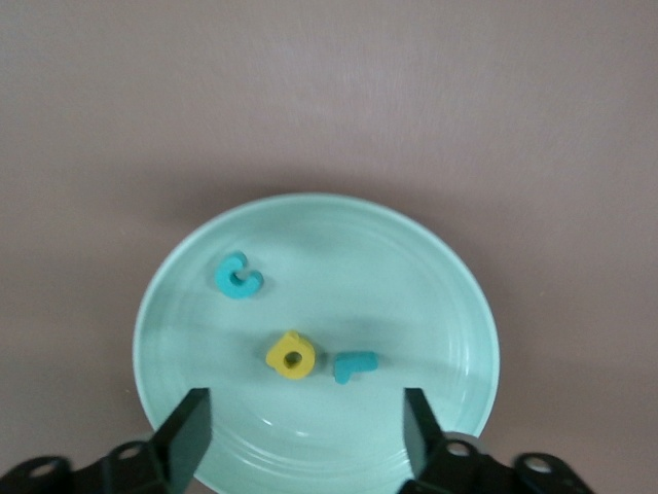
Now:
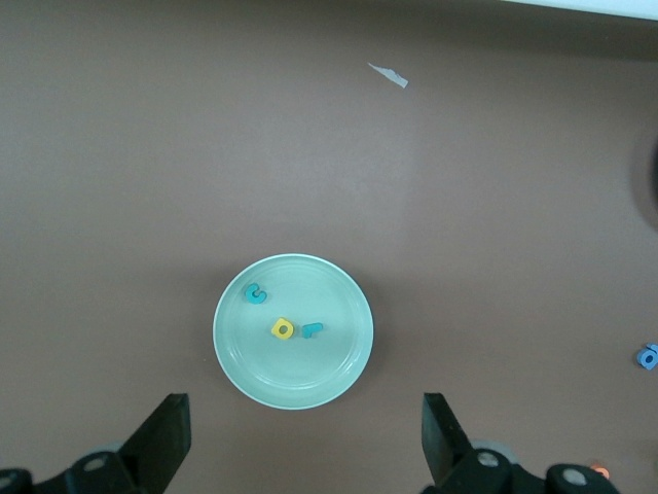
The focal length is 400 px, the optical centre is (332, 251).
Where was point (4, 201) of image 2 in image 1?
out of view
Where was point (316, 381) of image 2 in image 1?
[350, 463]
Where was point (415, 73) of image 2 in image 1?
out of view
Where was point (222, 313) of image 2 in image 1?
[159, 313]
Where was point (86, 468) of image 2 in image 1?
on the gripper
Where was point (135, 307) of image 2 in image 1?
out of view
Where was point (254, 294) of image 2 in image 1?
[235, 278]
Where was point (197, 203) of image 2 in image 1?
[110, 44]
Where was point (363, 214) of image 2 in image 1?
[511, 115]
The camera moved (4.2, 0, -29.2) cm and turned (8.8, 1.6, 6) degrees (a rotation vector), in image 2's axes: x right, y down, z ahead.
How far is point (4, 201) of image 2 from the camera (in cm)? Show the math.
In image 1: out of view, so can't triangulate
Depth by eye ≈ 49.4 cm
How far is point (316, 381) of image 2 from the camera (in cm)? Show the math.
In image 1: (350, 463)
Lens distortion: small
With the camera's turn undone = (350, 463) rotated by (-8.8, -1.6, -6) degrees = (368, 546)
Parallax in y = 546 − 381 = 165 px
Pixels from centre = 546 − 251 = 295 px
Depth = (focal length × move down − pixels from centre × move ahead) ÷ parallax = (400 × 0 − 295 × (-29.2)) ÷ 165 = (0 − (-8614)) ÷ 165 = 8614 ÷ 165 = 52.2 cm
